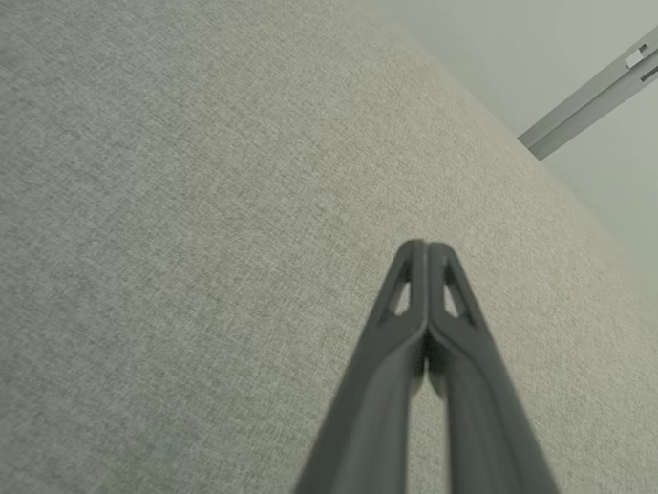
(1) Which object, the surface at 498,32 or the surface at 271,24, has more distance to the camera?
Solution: The surface at 498,32.
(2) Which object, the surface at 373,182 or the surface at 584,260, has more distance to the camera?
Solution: The surface at 584,260.
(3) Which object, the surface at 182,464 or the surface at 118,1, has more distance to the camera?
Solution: The surface at 118,1.
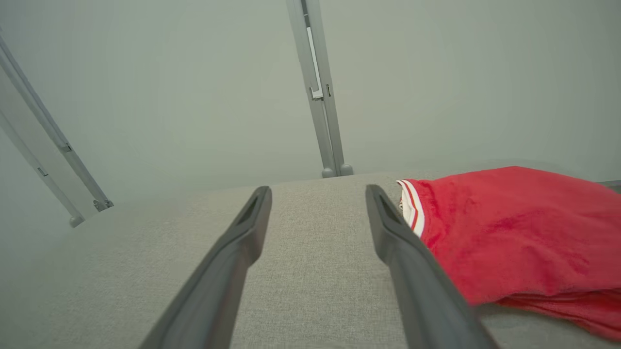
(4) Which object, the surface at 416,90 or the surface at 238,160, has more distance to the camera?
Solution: The surface at 238,160.
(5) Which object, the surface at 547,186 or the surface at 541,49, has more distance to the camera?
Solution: The surface at 541,49.
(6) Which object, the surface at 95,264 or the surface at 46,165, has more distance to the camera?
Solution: The surface at 46,165.
